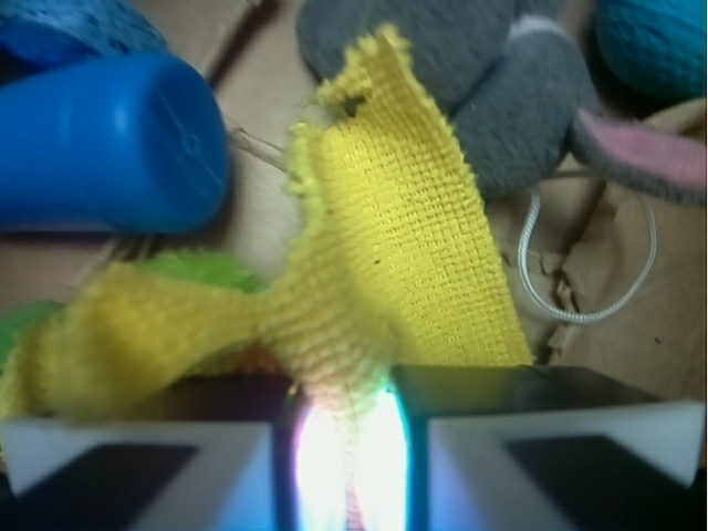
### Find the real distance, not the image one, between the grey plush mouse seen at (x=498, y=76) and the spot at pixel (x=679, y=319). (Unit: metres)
Approx. 0.092 m.

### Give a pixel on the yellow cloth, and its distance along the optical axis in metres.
(x=397, y=266), 0.078 m

